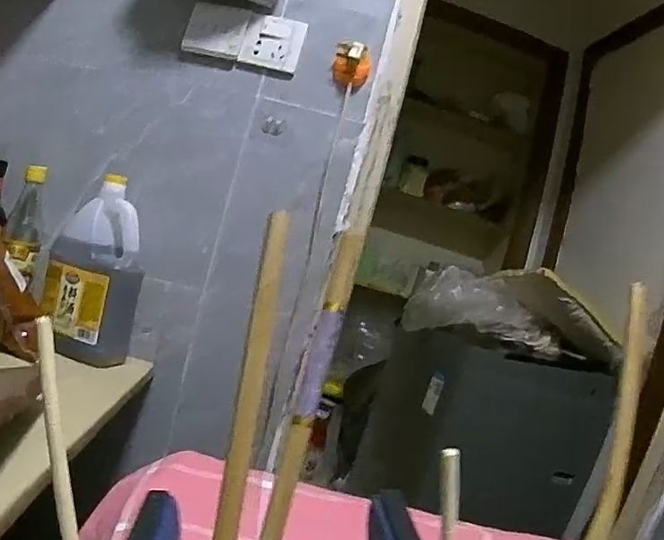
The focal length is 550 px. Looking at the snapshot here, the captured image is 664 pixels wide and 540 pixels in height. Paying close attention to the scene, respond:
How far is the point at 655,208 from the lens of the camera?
1.370 metres

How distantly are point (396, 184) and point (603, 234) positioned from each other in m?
0.824

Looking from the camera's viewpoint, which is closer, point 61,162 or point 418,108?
point 61,162

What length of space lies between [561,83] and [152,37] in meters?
1.842

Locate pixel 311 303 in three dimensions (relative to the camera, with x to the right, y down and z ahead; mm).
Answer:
(-29, 49, 799)

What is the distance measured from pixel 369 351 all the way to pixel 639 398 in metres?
1.136

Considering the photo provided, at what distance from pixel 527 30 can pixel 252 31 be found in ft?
5.735

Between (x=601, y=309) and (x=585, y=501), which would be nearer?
(x=585, y=501)

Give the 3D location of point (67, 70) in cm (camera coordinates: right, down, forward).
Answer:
(-39.3, -32.7, 74.1)

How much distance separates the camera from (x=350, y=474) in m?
1.734

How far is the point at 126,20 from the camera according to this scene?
74.6 cm

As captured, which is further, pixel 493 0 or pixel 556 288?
pixel 493 0

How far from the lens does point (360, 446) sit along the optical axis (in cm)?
172.0

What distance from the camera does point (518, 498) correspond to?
1.229 meters

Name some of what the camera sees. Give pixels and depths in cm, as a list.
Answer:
- chopstick (244, 444): 15.3 cm

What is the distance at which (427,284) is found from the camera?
4.916 ft

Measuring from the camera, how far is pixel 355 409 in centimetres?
180.3

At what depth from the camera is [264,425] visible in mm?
799
